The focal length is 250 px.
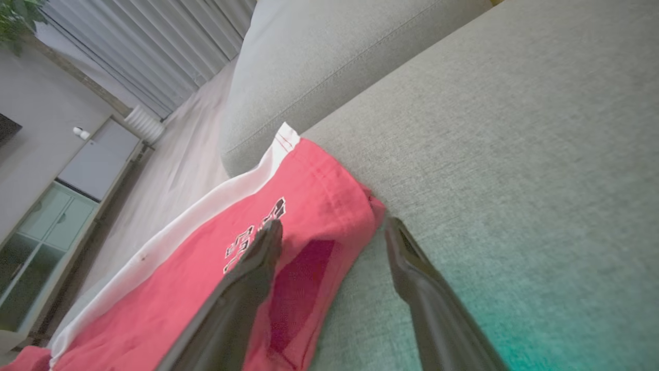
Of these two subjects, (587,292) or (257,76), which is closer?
(587,292)

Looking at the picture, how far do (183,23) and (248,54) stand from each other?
3036mm

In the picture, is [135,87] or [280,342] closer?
[280,342]

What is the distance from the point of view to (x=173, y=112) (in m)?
3.483

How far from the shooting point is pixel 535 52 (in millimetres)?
151

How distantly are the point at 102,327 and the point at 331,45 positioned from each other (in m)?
0.475

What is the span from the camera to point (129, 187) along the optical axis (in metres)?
2.375

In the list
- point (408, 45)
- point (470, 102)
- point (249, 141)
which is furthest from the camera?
point (249, 141)

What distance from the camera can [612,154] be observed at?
9.7cm

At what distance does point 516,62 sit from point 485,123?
0.186 feet

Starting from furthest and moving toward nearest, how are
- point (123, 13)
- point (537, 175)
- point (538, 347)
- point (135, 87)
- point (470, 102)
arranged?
point (135, 87) > point (123, 13) > point (470, 102) > point (537, 175) > point (538, 347)

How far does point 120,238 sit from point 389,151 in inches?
84.17

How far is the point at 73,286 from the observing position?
5.652ft

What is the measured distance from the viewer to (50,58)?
2294 mm

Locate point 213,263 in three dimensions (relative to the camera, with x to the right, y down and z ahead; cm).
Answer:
(-8.1, 4.0, 17.7)

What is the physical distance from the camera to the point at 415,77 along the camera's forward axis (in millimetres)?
213

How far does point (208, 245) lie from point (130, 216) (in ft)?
7.063

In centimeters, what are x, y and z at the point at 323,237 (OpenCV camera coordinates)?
(-0.3, 1.4, 11.3)

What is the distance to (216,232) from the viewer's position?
0.665 feet

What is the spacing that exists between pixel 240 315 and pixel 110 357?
15.9cm

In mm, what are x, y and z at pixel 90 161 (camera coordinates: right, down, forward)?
(-1962, -368, 2019)

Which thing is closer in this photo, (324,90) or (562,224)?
(562,224)

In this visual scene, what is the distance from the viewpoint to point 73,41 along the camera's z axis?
2.722 m
